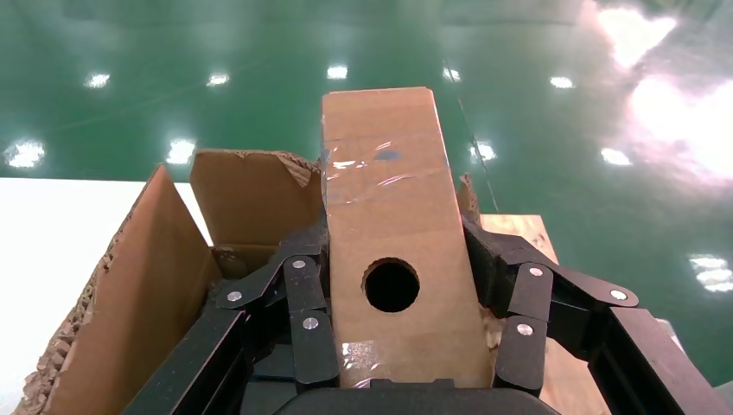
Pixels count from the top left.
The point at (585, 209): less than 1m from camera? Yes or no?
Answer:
No.
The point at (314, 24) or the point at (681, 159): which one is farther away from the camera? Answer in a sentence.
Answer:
The point at (314, 24) lies farther out.
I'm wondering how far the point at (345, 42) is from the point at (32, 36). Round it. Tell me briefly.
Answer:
Approximately 1.7m.
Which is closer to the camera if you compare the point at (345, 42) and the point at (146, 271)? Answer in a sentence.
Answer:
The point at (146, 271) is nearer.
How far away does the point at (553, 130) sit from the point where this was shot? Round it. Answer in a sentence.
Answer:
It's roughly 1.9m from the lens.
